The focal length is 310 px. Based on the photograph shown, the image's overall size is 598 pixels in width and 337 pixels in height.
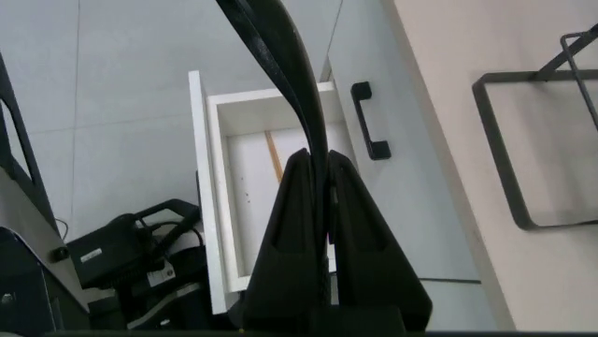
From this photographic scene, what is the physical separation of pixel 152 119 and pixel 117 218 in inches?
19.89

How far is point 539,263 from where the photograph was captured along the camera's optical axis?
200 millimetres

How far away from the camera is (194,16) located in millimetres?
1214

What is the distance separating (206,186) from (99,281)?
404 millimetres

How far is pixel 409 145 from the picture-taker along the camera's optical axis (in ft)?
1.000

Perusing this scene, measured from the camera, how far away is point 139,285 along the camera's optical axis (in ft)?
2.309

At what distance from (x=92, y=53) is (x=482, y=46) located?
1.395 metres

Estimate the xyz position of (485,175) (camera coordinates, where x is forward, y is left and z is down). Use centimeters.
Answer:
(21.7, -13.7, 0.5)

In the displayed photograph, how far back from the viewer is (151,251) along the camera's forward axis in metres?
0.687

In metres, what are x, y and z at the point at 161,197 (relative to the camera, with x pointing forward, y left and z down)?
(1.007, 0.449, 0.096)

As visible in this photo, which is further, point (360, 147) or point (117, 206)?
point (117, 206)

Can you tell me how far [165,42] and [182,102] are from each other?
0.941 feet

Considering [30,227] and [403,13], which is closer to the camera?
[30,227]

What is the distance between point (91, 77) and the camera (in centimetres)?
116.4

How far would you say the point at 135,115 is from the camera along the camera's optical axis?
1104 millimetres

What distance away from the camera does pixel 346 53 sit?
0.443m

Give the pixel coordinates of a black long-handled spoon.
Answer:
(271, 65)

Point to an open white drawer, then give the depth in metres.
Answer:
[220,187], 0.487 metres

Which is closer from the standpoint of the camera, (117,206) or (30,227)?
(30,227)
